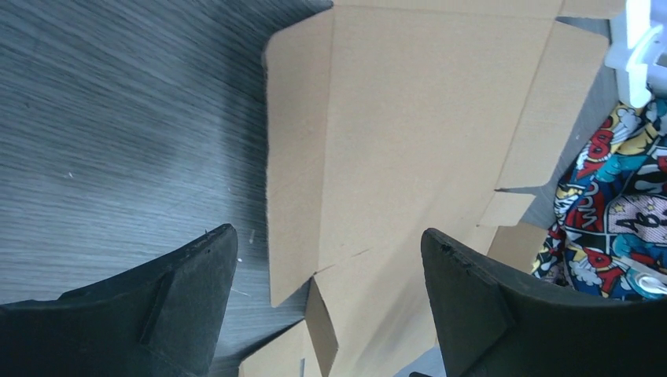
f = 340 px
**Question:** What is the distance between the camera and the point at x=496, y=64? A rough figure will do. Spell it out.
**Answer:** Two hundred eighty-four millimetres.

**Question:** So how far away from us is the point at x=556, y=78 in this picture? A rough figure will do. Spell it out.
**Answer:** Three hundred sixty-seven millimetres.

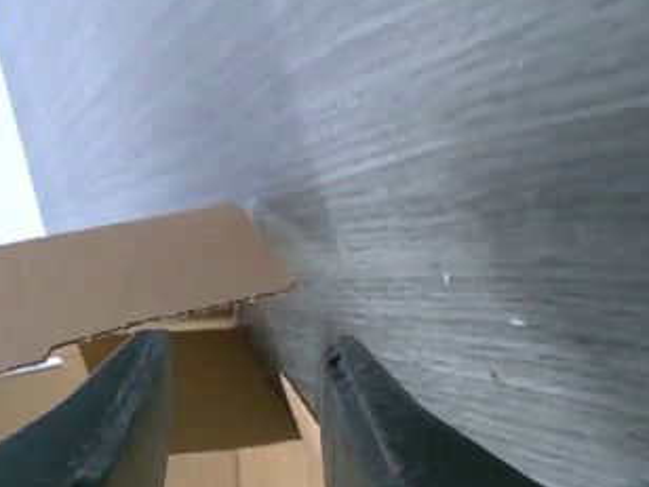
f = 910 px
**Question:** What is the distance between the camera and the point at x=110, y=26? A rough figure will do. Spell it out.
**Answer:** Three hundred seventy millimetres.

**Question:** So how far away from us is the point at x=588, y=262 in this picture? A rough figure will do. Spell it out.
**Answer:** One hundred thirty-seven millimetres.

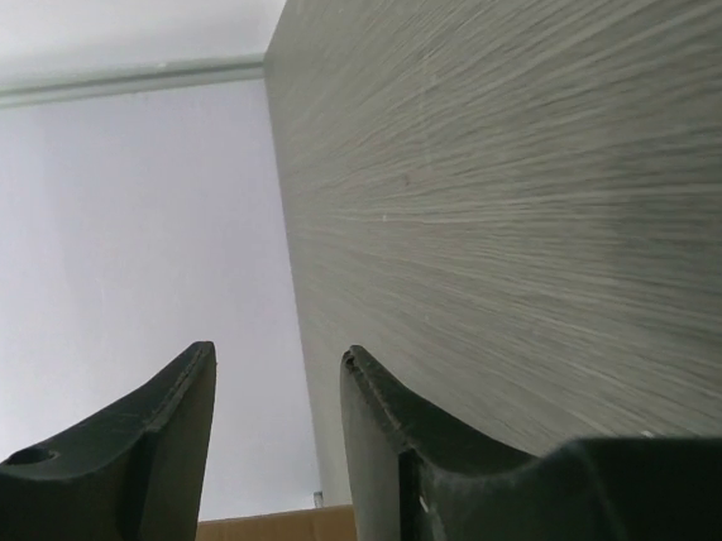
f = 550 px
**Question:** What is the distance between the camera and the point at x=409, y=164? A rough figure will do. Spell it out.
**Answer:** Two hundred ninety-six millimetres.

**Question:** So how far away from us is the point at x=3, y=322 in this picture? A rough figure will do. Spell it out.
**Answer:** Seven hundred seventy-nine millimetres.

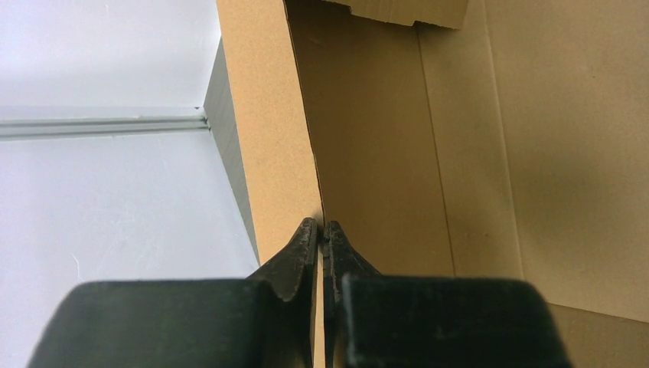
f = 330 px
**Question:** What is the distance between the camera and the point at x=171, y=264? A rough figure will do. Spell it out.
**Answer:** Six hundred seventy-eight millimetres.

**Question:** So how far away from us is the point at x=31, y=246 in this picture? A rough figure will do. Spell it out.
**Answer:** Five hundred eighty-seven millimetres.

